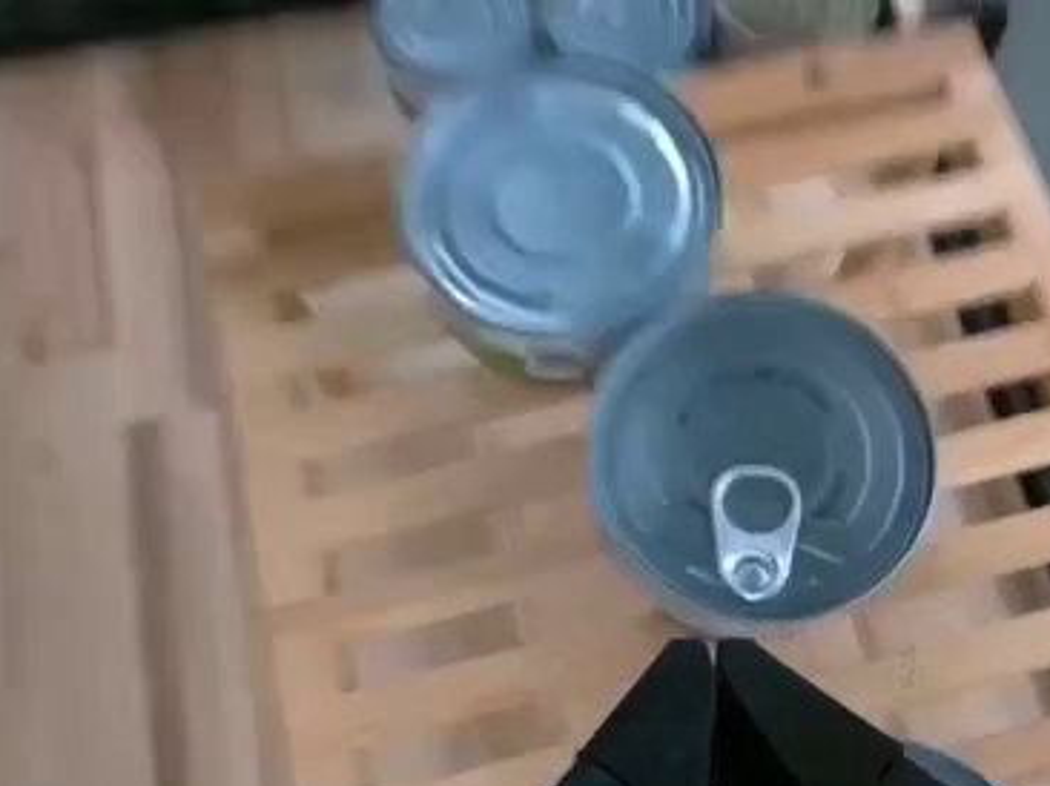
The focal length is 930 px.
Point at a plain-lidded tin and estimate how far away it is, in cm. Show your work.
Pixel: (563, 170)
Endpoints: (434, 287), (694, 124)
Size in the image = √((694 − 434)² + (287 − 124)²) = 307 px
Physical size ≈ 8.3 cm
Distance = focal length × physical size / size in the image = 930 × 8.3 / 307 = 25.1 cm
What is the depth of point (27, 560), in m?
0.414
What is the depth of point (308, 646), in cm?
23.9
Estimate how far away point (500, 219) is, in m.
0.239
